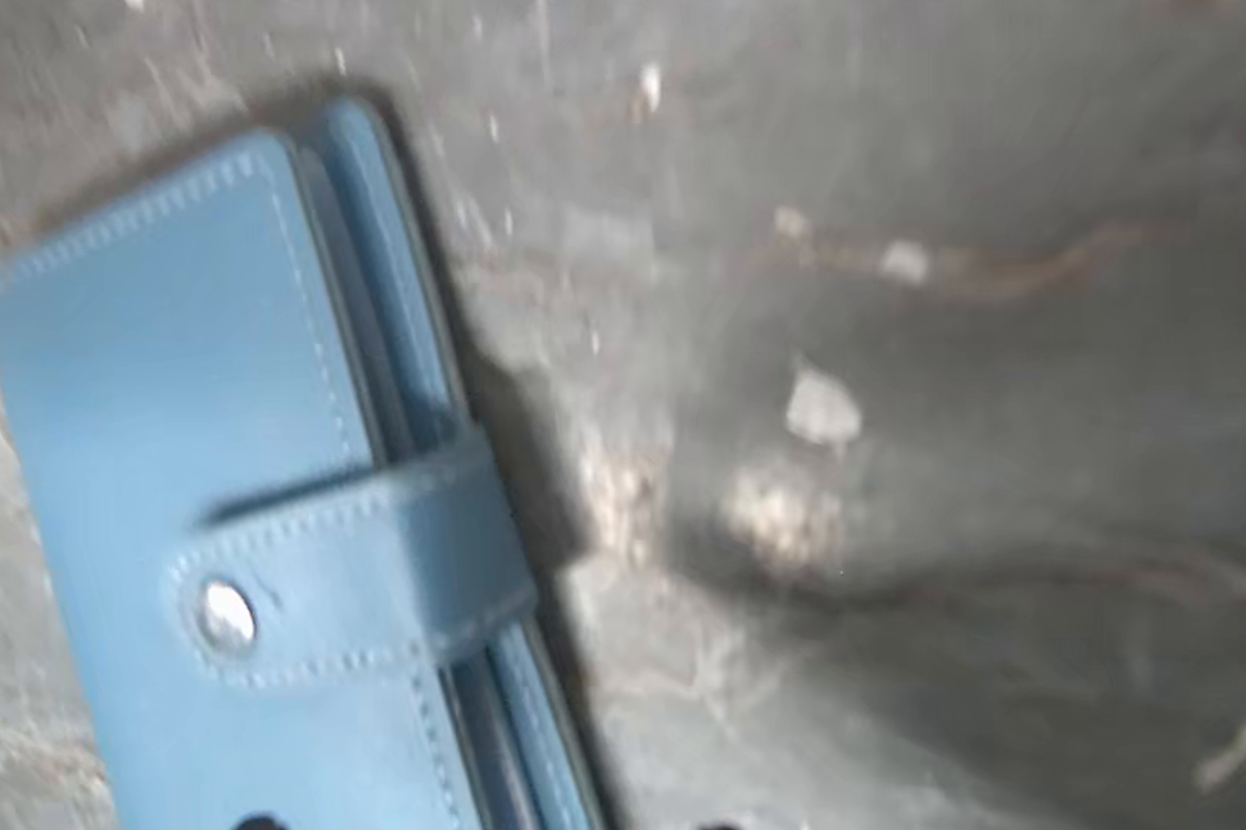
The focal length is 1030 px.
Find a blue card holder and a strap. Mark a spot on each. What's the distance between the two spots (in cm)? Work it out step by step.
Blue card holder: at (272, 515), depth ≈ 12.6 cm
Strap: at (364, 578), depth ≈ 12.1 cm
Difference in the image plane ≈ 1.3 cm
Depth difference = 12.6 - 12.1 = 0.5 cm
Total distance = √(difference in the image plane² + depth difference²) = √(1.3² + 0.5²) = 1.4 cm
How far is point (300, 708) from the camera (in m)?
0.132
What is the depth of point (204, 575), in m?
0.134
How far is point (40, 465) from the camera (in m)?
0.156
